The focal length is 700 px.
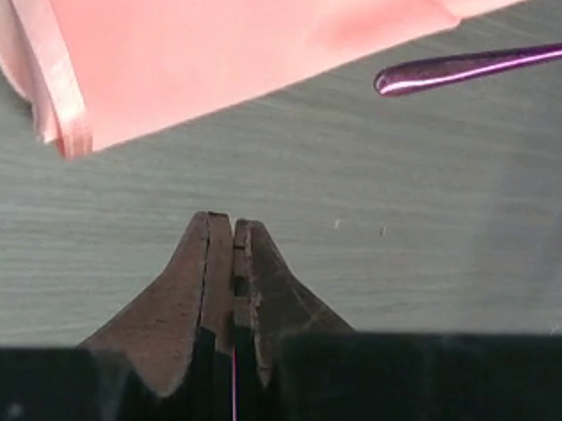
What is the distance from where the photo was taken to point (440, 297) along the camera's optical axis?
0.416m

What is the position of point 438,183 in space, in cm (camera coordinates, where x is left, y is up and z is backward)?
(-7.9, 1.4, -35.9)

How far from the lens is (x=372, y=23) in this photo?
9.86 inches

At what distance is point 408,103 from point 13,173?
0.175m

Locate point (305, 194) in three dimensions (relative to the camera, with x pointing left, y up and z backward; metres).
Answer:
(-0.010, 0.007, -0.306)

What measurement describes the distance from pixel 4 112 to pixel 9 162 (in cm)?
1.8

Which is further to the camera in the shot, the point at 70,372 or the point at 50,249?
the point at 50,249

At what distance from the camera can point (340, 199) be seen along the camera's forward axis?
32.2 cm

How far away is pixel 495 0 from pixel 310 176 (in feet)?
0.351

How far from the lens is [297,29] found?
0.230 metres

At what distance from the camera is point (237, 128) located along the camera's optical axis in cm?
26.6

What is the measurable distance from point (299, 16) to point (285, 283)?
14.3 cm

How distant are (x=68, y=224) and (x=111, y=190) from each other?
1.9cm

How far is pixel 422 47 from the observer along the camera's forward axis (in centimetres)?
30.2

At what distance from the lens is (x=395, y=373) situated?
0.113 feet

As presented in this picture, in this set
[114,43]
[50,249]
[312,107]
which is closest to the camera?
[114,43]

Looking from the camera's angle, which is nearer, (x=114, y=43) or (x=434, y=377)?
(x=434, y=377)

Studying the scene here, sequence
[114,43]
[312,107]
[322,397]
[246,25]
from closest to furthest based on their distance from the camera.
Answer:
1. [322,397]
2. [114,43]
3. [246,25]
4. [312,107]

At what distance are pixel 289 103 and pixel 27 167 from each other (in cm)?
10.4

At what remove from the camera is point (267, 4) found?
0.215 m

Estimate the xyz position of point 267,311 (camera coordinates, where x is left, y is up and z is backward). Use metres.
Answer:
(0.002, -0.013, -0.093)

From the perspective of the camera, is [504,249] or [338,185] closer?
[338,185]

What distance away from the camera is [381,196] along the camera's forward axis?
0.337 meters
